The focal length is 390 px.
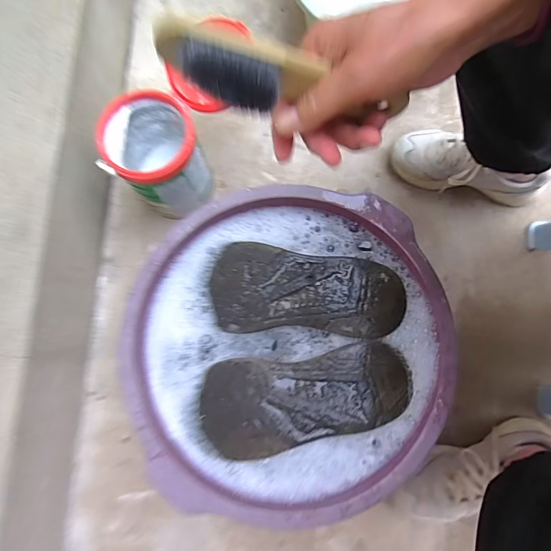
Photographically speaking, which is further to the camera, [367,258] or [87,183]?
[87,183]

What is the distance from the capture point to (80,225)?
1.932 feet

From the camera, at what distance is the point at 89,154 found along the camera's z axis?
593mm

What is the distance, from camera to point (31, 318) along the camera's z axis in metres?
0.514

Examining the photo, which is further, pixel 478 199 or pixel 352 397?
pixel 478 199

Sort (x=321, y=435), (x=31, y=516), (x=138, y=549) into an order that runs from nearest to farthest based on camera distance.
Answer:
(x=321, y=435), (x=31, y=516), (x=138, y=549)

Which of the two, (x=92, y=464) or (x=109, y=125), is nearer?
(x=109, y=125)

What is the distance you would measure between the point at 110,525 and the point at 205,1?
94.4 centimetres

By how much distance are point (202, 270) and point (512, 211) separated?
54.6cm

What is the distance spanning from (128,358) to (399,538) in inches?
19.40

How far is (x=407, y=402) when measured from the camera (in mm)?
432

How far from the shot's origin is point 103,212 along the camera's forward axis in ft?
2.150

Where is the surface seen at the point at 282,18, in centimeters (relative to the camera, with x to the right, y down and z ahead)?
(1.3, -50.0, 75.5)

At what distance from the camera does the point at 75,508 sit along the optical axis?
0.598 metres

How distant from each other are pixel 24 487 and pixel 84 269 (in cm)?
31.0

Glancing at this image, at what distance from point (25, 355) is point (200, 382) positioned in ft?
0.813

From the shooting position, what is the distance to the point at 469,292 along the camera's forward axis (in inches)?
25.42

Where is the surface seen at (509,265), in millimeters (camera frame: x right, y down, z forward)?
(392, -16, 650)

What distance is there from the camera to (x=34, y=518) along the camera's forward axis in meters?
0.535

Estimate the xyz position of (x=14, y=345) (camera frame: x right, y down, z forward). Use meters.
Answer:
(-0.338, 0.091, 0.502)

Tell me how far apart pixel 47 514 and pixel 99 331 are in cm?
26.7

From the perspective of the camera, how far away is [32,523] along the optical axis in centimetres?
53.2

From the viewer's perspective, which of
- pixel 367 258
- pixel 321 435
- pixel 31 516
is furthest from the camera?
pixel 31 516
